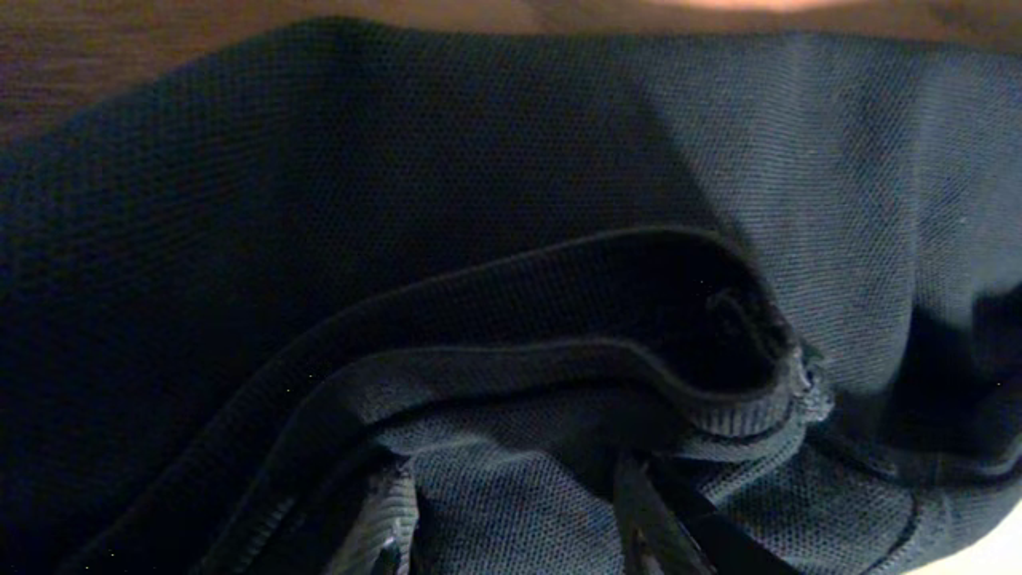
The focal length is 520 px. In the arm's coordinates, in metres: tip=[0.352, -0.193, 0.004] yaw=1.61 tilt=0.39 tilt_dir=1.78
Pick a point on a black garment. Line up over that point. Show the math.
Black garment: pixel (360, 157)
Spot straight below the gripper: (510, 472)
Gap right in the image ≈ -0.020 m
Gap up in the image ≈ 0.058 m
Image right, in the arm's axes = (cos(yaw), sin(yaw)) = (cos(1.61), sin(1.61)) = (-0.039, 0.999)
Image up, in the arm's axes = (-sin(yaw), cos(yaw)) = (-0.999, -0.039)
Move = gap right * image right + gap up * image up = -0.020 * (-0.039, 0.999) + 0.058 * (-0.999, -0.039) = (-0.057, -0.022) m
Target = tip + move = (0.352, -0.193) + (-0.057, -0.022) = (0.295, -0.215) m
Length of the move = sqrt((-0.057)^2 + (-0.022)^2) = 0.061 m
Lined up before moving (within 0.02 m)? 0.061 >= 0.02, so no
